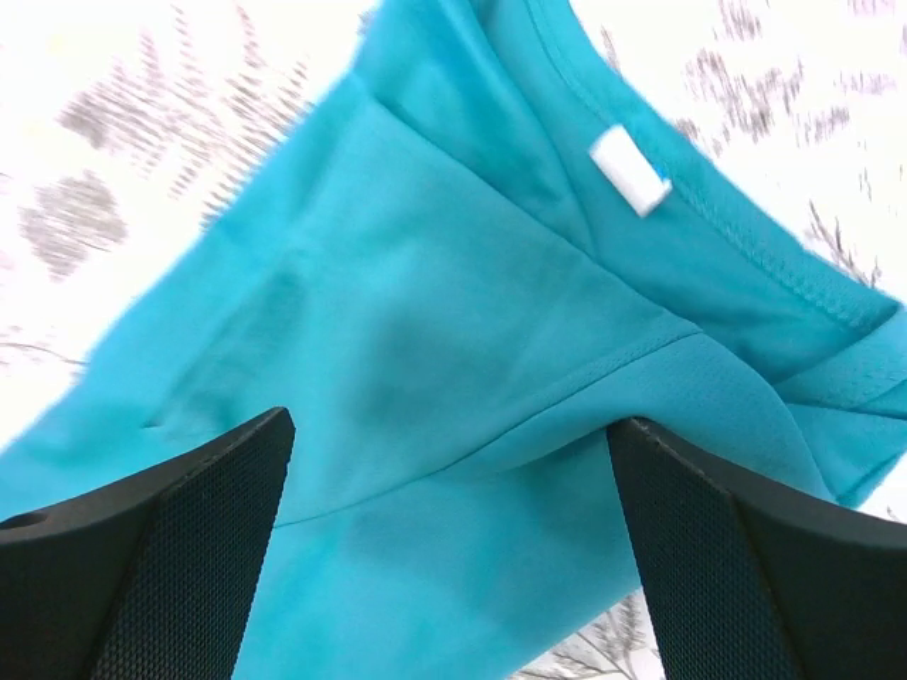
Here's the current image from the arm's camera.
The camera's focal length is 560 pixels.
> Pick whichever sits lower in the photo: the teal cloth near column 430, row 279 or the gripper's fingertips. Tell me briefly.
In the photo, the gripper's fingertips appear lower than the teal cloth near column 430, row 279.
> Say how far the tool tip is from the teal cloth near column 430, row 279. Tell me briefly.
The gap is 0.058 meters.
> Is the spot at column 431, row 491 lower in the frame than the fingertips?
Yes.
